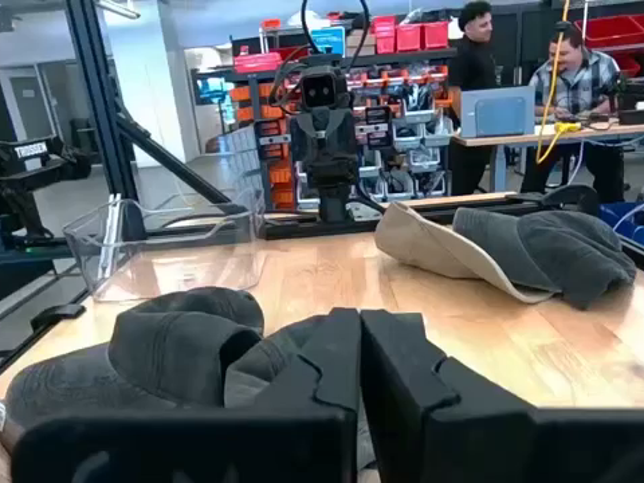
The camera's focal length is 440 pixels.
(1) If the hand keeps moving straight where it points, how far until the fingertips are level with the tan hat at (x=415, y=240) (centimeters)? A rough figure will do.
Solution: Around 41 cm.
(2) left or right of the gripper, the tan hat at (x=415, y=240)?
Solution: Right.
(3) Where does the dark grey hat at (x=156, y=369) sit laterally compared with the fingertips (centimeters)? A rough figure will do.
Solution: Left 12 cm.
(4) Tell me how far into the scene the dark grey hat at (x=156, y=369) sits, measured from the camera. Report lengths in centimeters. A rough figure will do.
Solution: Around 31 cm.
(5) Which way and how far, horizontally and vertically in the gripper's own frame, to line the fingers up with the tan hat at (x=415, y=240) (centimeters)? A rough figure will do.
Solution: Right 11 cm; down 13 cm.
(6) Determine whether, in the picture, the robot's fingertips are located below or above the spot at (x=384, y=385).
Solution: Above.
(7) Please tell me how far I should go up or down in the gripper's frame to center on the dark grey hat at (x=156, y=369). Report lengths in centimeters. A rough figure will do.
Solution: Down 14 cm.
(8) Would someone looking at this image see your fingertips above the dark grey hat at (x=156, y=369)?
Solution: Yes.
